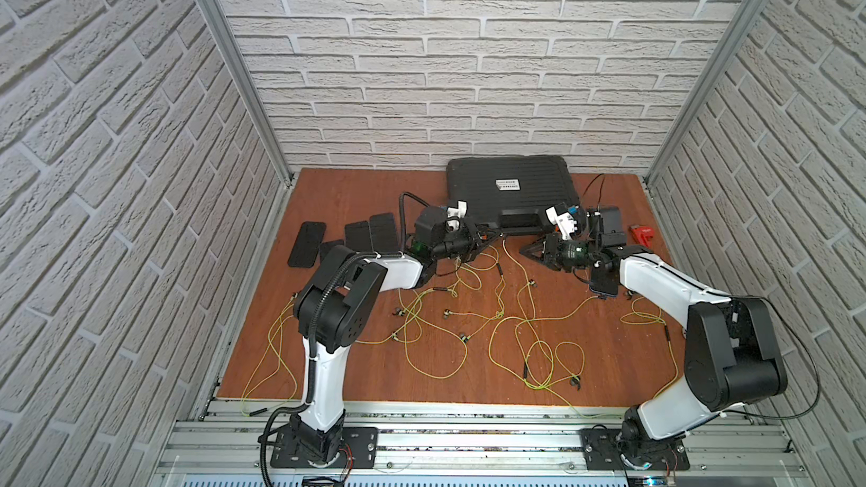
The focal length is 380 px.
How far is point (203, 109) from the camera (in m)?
0.848
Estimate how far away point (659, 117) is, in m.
1.105
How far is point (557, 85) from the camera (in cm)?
103.0
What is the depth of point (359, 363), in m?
0.862
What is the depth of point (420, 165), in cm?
124.4
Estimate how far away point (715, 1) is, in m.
0.856
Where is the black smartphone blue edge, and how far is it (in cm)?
(607, 276), 71.0 cm
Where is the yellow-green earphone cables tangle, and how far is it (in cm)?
(494, 297), 96.8 cm
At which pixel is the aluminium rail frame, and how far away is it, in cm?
(448, 435), 78.7 cm
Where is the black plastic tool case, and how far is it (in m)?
(503, 192), 1.105 m
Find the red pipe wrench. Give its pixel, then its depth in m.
(643, 233), 1.090 m
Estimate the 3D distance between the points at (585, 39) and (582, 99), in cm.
17.6
